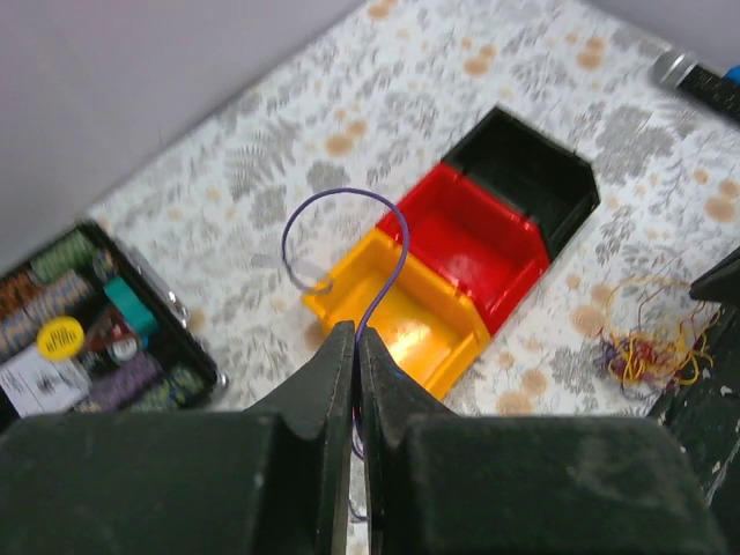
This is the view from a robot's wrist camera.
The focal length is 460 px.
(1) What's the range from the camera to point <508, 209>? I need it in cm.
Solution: 52.2 cm
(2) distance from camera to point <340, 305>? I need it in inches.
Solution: 22.1 in
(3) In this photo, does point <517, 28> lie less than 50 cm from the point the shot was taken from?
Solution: nope
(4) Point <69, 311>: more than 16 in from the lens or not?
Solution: yep
